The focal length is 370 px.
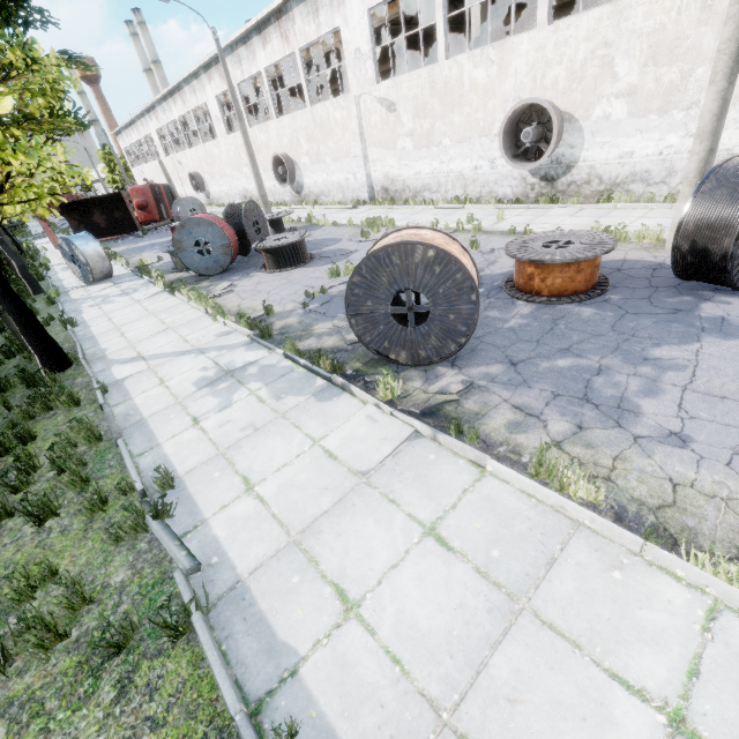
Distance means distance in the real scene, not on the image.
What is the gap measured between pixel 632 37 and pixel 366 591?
15.6 metres

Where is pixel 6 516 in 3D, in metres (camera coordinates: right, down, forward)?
(-4.76, 1.93, 4.85)

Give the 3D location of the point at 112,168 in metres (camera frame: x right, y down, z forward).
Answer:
(-45.63, -35.79, 65.62)

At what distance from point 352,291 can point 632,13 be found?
1258 cm

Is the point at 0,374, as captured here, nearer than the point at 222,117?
Yes

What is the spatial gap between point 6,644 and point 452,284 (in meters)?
6.01

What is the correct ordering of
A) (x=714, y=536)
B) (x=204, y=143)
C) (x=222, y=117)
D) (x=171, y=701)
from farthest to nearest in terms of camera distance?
1. (x=204, y=143)
2. (x=222, y=117)
3. (x=714, y=536)
4. (x=171, y=701)

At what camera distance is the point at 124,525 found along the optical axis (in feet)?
13.5

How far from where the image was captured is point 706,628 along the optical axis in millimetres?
2678

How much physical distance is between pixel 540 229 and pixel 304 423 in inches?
391

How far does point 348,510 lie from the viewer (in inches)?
160

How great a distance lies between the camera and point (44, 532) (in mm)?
4543

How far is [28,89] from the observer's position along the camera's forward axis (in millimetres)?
6836

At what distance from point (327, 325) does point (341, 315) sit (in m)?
0.39

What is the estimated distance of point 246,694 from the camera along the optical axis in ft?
9.24

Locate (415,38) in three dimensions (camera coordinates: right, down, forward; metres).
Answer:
(4.05, -29.38, 32.81)

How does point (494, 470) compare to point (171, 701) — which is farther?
point (494, 470)

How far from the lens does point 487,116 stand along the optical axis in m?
14.5

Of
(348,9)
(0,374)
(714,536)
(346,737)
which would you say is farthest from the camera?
(348,9)

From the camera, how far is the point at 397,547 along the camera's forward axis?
3.60m

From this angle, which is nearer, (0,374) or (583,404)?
(583,404)

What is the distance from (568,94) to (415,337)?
12257mm

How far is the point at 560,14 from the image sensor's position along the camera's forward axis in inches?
1000
